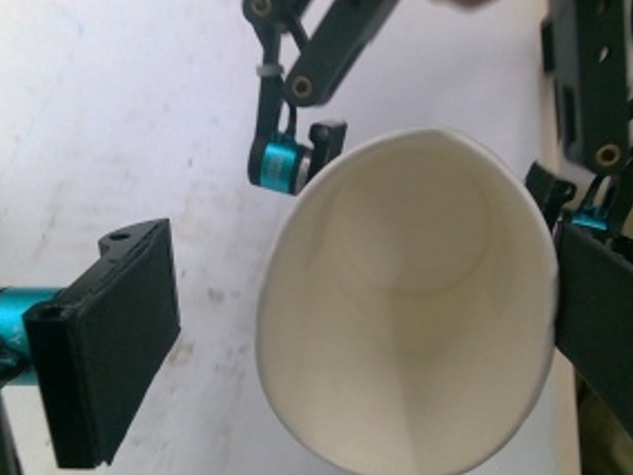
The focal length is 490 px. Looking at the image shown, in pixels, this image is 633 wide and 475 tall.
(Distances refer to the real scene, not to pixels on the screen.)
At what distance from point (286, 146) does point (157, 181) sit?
15.8cm

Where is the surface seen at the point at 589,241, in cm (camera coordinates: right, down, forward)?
(4.7, 0.1, 8.3)

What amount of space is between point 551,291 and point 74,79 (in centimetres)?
31.6

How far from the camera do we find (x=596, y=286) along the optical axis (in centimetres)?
8.0

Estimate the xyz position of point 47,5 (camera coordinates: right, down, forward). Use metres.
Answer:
(-0.190, -0.164, 0.341)

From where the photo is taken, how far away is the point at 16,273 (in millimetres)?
246

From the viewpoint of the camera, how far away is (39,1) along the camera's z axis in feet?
1.127

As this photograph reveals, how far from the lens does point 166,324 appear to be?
9.5cm

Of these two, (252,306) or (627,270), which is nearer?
(627,270)

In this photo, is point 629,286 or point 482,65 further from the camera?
point 482,65

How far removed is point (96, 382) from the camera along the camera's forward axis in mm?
70

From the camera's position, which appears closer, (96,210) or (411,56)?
(96,210)

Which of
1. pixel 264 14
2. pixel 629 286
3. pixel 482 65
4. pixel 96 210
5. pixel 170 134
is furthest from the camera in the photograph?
pixel 482 65

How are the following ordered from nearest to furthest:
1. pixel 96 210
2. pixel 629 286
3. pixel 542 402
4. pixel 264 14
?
pixel 629 286 < pixel 264 14 < pixel 542 402 < pixel 96 210

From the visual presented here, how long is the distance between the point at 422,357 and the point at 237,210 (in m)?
0.176

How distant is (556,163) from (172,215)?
21.8cm

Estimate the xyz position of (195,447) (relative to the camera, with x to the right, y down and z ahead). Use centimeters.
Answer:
(-5.3, 9.1, 20.8)

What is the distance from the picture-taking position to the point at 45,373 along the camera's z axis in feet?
0.219

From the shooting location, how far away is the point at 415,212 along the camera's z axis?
0.106 meters

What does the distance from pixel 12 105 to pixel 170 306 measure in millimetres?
273

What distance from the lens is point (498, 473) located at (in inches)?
7.98

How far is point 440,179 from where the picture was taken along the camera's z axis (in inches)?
3.92

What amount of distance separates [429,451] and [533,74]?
0.287 m
